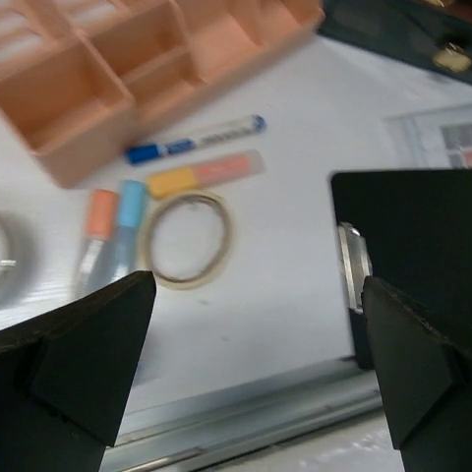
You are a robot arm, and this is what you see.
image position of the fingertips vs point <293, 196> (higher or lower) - lower
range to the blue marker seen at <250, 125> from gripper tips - 29 cm
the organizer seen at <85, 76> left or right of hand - left
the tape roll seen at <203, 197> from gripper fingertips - 24 cm
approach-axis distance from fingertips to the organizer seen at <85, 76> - 23 cm
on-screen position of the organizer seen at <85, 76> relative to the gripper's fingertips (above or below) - above
